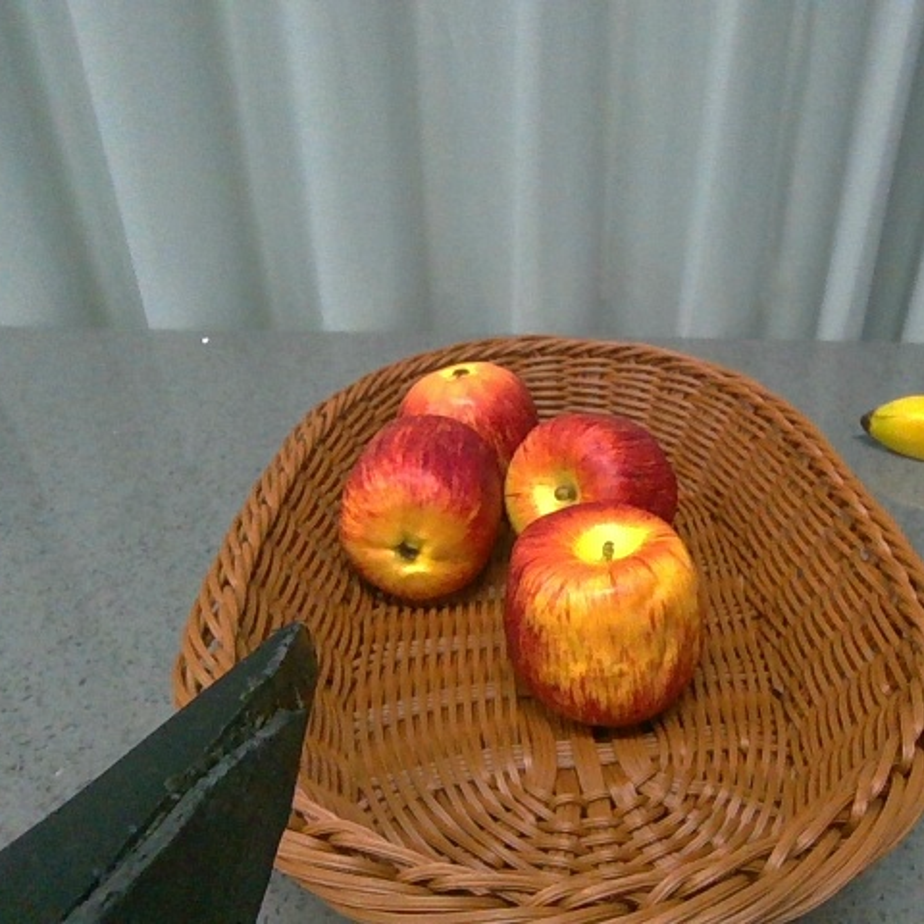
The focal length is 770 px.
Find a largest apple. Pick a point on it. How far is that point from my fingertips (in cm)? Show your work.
Where the fingertips would meet: at (623, 635), depth ≈ 10.2 cm
Largest apple: at (599, 613), depth ≈ 23.8 cm
Forward = object depth − fingertip depth = 23.8 − 10.2 = 13.6 cm
Right of the fingertips ≈ 0.5 cm
Down from the fingertips ≈ 2.2 cm
Distance = √(forward² + right² + down²) = √(13.6² + 0.5² + 2.2²) = 13.8 cm
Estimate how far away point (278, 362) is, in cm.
58.2
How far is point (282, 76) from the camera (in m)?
0.559
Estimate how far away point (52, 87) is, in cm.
59.2
